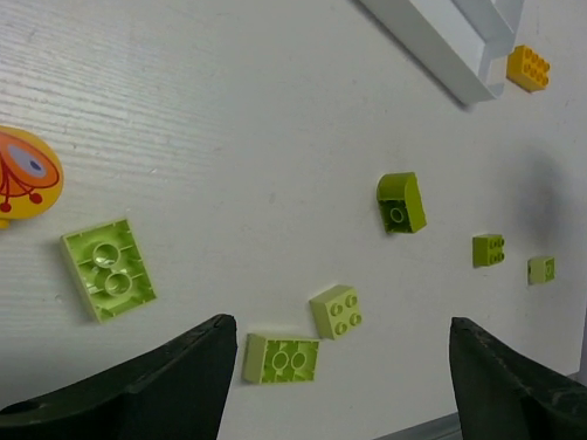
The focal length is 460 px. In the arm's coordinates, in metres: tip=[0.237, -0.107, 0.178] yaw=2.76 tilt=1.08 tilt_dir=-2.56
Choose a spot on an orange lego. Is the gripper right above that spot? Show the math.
Orange lego: pixel (27, 167)
Spot straight below the gripper: (157, 291)
Offset right in the picture: about -0.058 m
Offset up in the picture: about 0.060 m
Picture right, in the arm's axes = (cos(yaw), sin(yaw)) = (cos(2.76), sin(2.76)) = (-0.928, 0.372)
Picture up, in the arm's axes = (-sin(yaw), cos(yaw)) = (-0.372, -0.928)
Move = offset right * picture right + offset up * picture up = -0.058 * (-0.928, 0.372) + 0.060 * (-0.372, -0.928) = (0.032, -0.077) m
Target = tip + move = (0.237, -0.107) + (0.032, -0.077) = (0.269, -0.184) m
Length of the move = sqrt(0.032^2 + (-0.077)^2) = 0.083 m
Lined up (within 0.02 m)? 0.083 >= 0.02, so no
